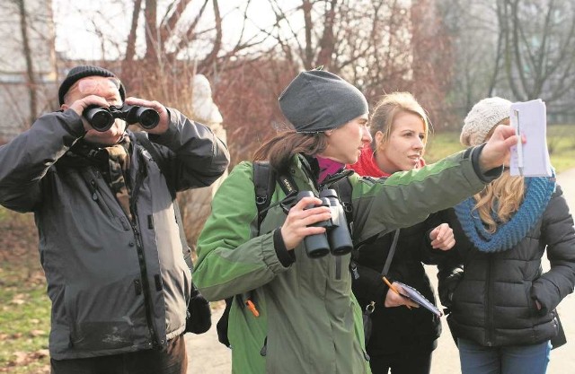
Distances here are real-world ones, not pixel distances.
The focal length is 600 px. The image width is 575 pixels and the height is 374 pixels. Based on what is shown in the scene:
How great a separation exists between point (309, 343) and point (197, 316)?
1053mm

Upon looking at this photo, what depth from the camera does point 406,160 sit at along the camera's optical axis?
11.0ft

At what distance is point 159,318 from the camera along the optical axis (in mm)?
2662

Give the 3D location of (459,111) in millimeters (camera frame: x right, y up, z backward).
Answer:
(10308, 4521, -36188)

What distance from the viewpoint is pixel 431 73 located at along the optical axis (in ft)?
54.7

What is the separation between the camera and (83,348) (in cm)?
255

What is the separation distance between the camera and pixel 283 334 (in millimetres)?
2188

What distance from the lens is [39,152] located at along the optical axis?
2434 millimetres

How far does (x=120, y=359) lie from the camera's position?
2674 millimetres

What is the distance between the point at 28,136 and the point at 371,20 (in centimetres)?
1241

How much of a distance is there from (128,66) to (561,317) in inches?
267

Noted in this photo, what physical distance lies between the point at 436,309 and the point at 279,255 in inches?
44.9

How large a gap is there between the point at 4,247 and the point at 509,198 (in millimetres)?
8600

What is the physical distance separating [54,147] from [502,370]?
8.05 feet

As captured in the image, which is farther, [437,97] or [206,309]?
[437,97]

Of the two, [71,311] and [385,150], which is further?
[385,150]

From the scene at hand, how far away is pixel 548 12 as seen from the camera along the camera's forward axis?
34.2 m

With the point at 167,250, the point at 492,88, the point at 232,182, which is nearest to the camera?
the point at 232,182

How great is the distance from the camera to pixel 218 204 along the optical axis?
2271mm

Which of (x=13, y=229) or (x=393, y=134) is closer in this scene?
(x=393, y=134)

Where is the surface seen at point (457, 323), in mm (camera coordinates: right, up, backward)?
(890, -714, -3156)

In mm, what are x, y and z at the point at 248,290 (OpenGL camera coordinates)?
(-139, -366, -2141)

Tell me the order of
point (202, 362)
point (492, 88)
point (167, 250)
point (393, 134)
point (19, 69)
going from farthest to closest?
1. point (492, 88)
2. point (19, 69)
3. point (202, 362)
4. point (393, 134)
5. point (167, 250)
